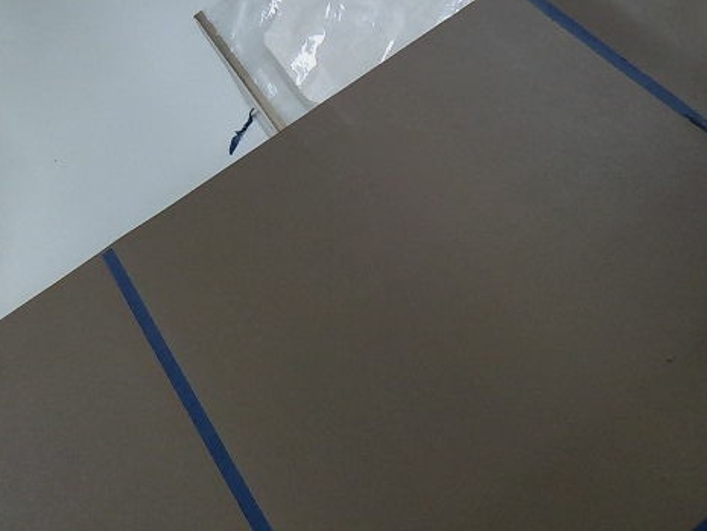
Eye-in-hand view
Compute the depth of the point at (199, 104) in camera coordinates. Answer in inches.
Maybe 29.4in.

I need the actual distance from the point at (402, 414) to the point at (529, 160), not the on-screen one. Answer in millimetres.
approx 207mm

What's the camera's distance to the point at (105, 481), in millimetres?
About 477mm.

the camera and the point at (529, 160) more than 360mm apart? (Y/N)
Y

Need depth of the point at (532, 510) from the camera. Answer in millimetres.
Approximately 412mm.

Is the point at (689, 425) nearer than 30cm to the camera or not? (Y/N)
N

